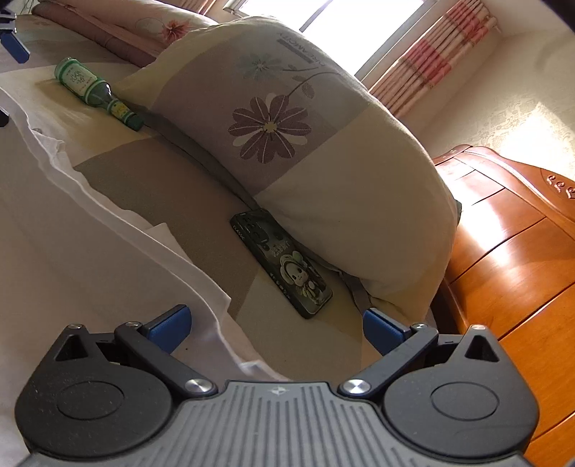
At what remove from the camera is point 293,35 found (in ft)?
1.219

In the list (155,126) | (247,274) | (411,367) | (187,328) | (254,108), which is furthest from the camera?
(155,126)

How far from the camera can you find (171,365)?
65mm

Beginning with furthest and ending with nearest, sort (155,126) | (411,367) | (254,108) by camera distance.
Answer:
(155,126) → (254,108) → (411,367)

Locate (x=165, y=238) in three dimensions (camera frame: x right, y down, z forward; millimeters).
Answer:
(-107, -8, 239)

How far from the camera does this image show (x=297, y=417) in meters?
0.048

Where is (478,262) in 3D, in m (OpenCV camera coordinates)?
(0.572, 0.043, 0.610)

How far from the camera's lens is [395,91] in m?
1.737

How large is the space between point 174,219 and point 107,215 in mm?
151

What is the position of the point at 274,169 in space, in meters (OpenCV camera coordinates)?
(-0.005, -0.103, 0.348)

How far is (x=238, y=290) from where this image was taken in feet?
0.888

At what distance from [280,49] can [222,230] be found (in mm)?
308

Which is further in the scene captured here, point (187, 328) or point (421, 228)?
point (421, 228)

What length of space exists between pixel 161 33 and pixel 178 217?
0.557 metres

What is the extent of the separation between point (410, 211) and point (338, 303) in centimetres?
17.3

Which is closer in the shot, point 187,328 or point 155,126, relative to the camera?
point 187,328

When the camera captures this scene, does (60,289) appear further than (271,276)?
No

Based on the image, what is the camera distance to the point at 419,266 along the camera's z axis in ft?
1.174

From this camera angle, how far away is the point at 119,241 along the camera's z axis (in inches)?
5.20

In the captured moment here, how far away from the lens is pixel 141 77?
342 millimetres

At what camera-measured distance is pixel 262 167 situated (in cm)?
35.0

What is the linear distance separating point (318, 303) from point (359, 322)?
0.086 m
